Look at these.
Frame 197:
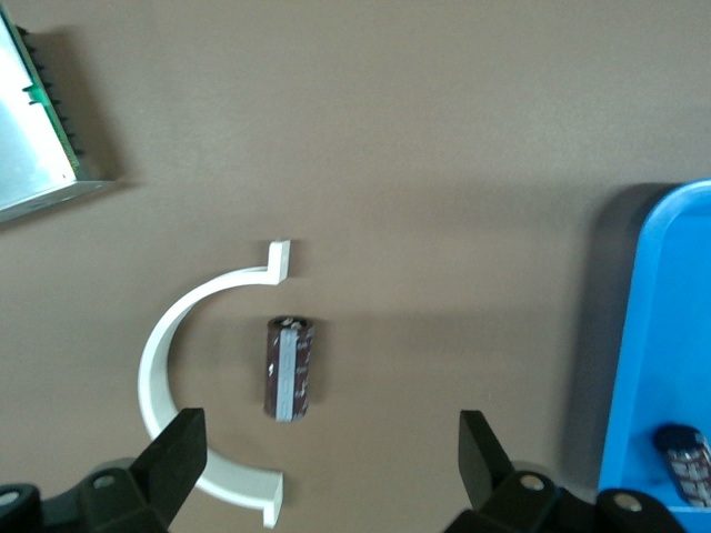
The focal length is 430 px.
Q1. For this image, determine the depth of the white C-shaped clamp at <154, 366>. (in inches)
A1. 11.0

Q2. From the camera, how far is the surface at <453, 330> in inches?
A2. 11.4

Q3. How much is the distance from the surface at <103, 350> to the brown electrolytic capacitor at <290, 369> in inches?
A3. 5.4

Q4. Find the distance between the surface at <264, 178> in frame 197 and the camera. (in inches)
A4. 10.6

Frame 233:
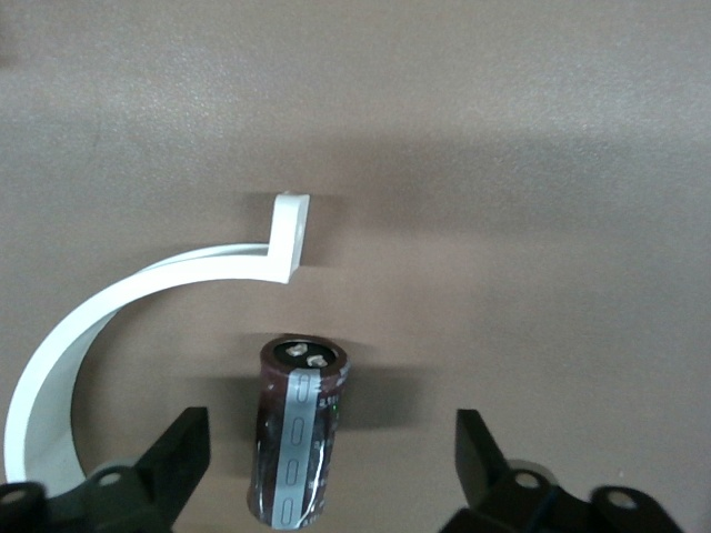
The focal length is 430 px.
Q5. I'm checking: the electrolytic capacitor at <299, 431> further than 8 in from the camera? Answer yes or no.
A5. No.

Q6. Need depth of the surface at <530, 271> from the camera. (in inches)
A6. 6.1

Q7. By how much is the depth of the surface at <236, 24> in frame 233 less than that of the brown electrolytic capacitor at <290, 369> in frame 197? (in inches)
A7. 5.3

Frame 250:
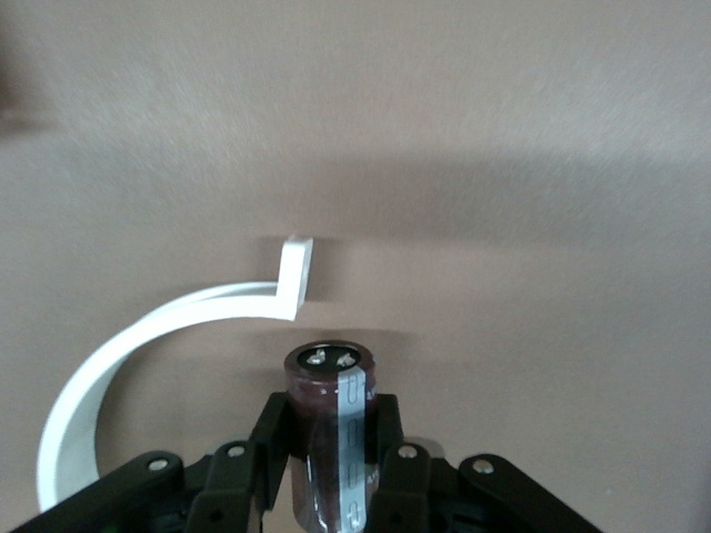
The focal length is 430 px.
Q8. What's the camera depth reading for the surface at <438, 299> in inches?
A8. 6.7

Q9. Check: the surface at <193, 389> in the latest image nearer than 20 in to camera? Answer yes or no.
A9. Yes.

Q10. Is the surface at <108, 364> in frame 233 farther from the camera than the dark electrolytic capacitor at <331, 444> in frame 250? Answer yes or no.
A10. Yes.

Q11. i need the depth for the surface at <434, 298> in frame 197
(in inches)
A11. 11.2

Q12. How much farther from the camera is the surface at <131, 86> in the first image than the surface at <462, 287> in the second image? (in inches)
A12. 4.0

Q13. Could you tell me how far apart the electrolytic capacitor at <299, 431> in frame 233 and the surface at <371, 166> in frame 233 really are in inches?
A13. 3.5

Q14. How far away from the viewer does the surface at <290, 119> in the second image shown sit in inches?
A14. 5.4

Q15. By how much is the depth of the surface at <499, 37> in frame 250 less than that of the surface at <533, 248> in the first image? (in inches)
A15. 5.2

